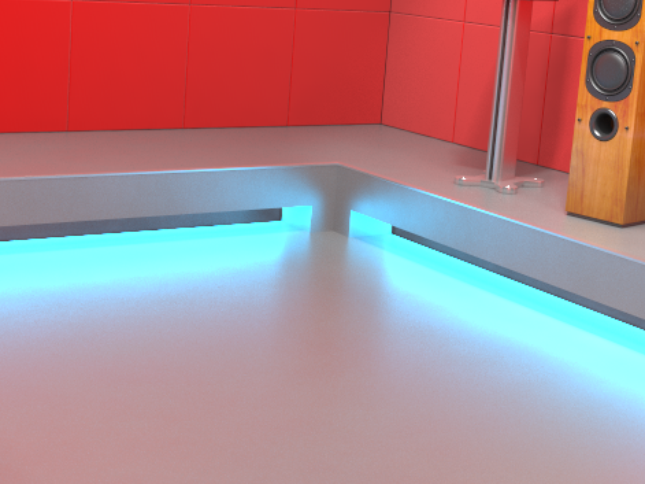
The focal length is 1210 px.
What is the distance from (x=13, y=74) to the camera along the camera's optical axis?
4.43 metres

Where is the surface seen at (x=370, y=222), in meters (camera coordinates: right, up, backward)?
(0.17, 0.07, -4.39)

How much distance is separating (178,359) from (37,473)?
0.71 m

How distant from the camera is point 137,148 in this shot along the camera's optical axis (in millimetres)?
4358

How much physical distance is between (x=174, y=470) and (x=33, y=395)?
1.58 ft

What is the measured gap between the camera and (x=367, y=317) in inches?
135

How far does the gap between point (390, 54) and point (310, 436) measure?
10.0 ft

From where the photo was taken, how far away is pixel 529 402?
2.87 m

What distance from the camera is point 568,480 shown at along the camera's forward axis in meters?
2.46

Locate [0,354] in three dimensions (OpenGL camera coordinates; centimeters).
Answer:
(-77, -27, -290)

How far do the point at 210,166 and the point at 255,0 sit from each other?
1.10 metres

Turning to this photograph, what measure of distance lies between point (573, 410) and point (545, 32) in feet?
6.88

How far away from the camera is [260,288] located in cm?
362

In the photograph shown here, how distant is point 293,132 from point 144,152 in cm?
91

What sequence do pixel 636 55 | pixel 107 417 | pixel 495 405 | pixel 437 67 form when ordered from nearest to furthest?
pixel 107 417 < pixel 495 405 < pixel 636 55 < pixel 437 67

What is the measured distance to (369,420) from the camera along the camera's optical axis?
8.80ft

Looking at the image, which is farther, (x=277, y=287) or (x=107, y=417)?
(x=277, y=287)

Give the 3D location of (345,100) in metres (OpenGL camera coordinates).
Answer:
(0.10, 0.62, -5.31)

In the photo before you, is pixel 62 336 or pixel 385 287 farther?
pixel 385 287

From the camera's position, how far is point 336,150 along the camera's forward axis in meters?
4.65

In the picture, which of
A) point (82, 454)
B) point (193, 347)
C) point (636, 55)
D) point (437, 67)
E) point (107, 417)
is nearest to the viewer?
point (82, 454)

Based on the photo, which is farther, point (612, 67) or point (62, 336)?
point (612, 67)

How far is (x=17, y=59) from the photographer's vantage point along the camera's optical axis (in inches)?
174
